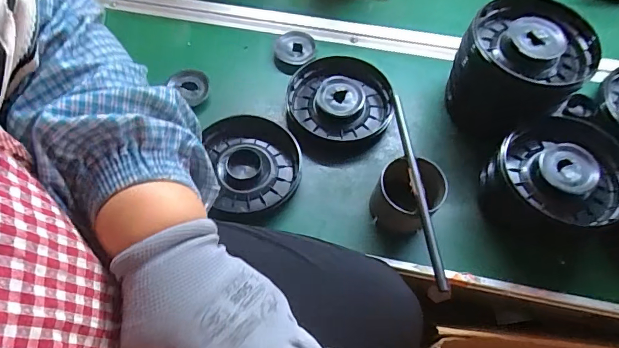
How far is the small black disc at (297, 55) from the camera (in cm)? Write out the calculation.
Endpoints: (291, 31), (291, 74)
Actual span ≈ 6.1 cm
Span in the image = 74 - 31 = 43 px
Focal length ≈ 410 px
Distance from the camera = focal length × actual span / span in the image = 410 × 6.1 / 43 = 58.2 cm
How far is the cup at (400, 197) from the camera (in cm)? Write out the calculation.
Endpoints: (404, 156), (404, 236)
Actual span ≈ 9.4 cm
Span in the image = 236 - 156 = 80 px
Distance from the camera = focal length × actual span / span in the image = 410 × 9.4 / 80 = 48.2 cm
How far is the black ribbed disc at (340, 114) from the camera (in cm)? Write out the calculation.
Endpoints: (286, 108), (395, 108)
Actual span ≈ 14.5 cm
Span in the image = 395 - 286 = 109 px
Distance from the camera = focal length × actual span / span in the image = 410 × 14.5 / 109 = 54.5 cm
